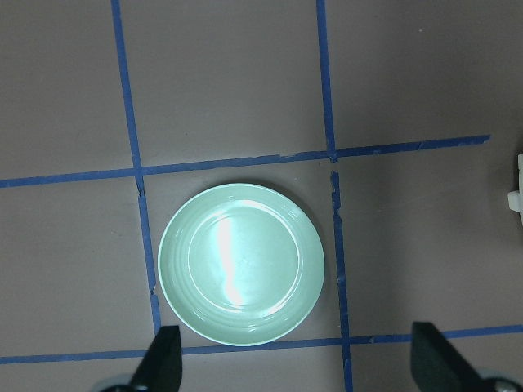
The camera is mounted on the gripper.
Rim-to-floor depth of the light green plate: 13 millimeters
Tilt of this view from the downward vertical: 8 degrees
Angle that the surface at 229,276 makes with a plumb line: 89 degrees
